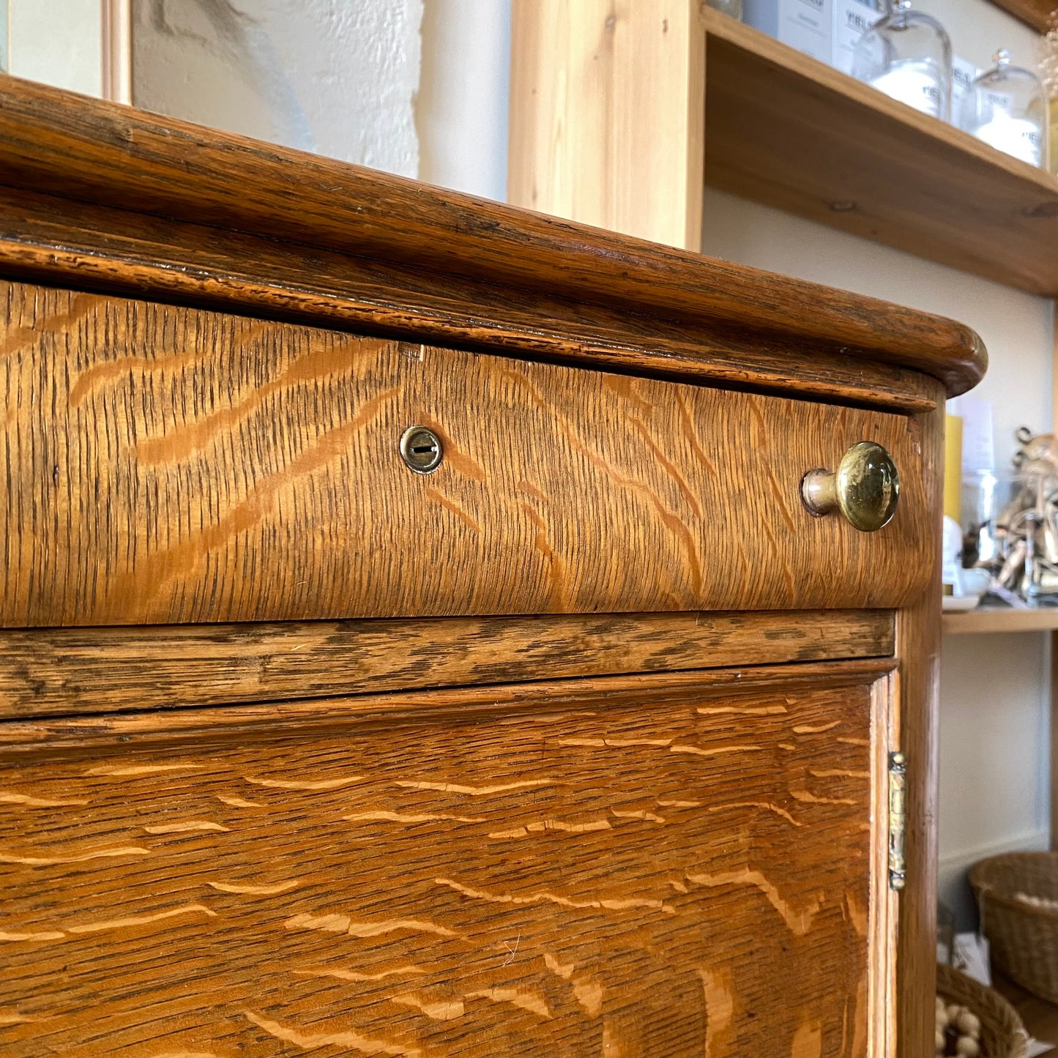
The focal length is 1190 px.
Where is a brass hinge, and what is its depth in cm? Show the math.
Location: (896, 819)
Opposite edges: (896, 891), (898, 753)
Apparent size = √((898 − 896)² + (891 − 753)²) = 138 px
Physical size ≈ 5.4 cm
Distance = focal length × physical size ÷ apparent size = 1190 × 5.4 ÷ 138 = 46.6 cm
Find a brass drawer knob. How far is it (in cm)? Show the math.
Location: (856, 487)
Opposite edges: (801, 496), (899, 480)
Apparent size = √((899 − 801)² + (496 − 480)²) = 99 px
Physical size ≈ 3.6 cm
Distance = focal length × physical size ÷ apparent size = 1190 × 3.6 ÷ 99 = 43.3 cm
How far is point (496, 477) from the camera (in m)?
0.377
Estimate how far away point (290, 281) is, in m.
0.348
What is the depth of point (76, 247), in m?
0.324
